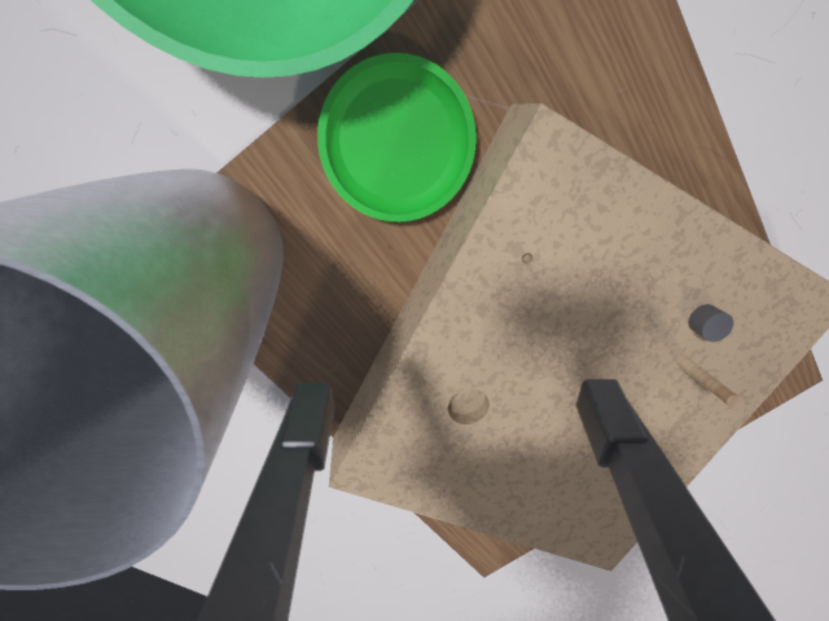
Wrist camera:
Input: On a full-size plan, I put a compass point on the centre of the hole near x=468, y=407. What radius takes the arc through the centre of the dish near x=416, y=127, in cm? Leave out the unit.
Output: 11
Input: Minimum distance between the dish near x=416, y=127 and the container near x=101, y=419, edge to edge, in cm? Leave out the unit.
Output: 3
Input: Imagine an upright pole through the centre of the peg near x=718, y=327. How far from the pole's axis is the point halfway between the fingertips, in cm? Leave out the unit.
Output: 12
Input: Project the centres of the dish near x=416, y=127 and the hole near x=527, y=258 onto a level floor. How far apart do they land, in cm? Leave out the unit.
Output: 6
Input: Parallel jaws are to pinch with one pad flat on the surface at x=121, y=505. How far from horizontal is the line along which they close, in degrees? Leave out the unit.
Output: 0
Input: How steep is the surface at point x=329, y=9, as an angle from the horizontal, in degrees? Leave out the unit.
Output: 45
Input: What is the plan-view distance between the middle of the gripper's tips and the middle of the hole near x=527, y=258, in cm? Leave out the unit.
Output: 4
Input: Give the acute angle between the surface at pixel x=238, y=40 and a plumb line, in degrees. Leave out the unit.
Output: 37
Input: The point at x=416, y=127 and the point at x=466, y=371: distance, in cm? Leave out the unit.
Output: 10
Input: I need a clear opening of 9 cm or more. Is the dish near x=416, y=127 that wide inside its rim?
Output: no
